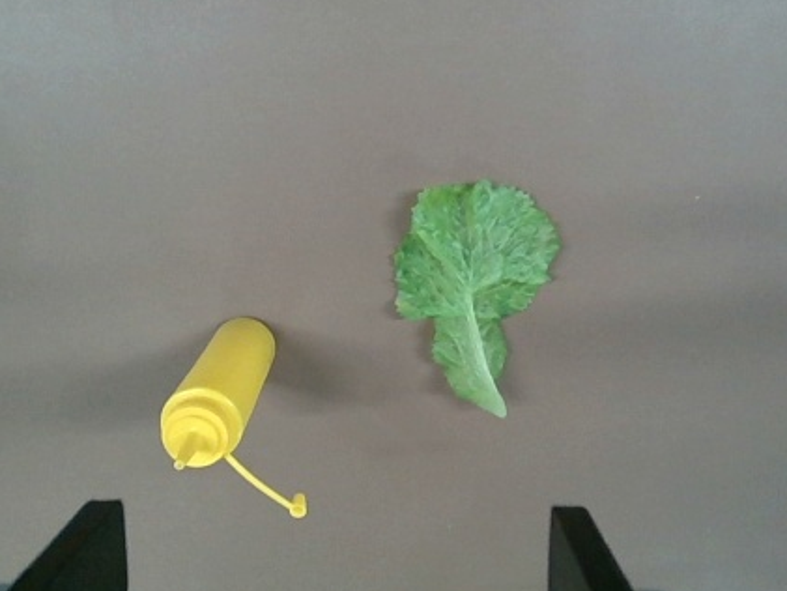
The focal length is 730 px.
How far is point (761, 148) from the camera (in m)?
0.52
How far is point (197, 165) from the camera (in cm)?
51.6
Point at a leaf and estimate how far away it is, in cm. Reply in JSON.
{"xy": [475, 255], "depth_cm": 51.5}
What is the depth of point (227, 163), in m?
0.52
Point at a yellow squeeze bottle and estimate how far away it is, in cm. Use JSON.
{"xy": [210, 406], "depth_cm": 40.9}
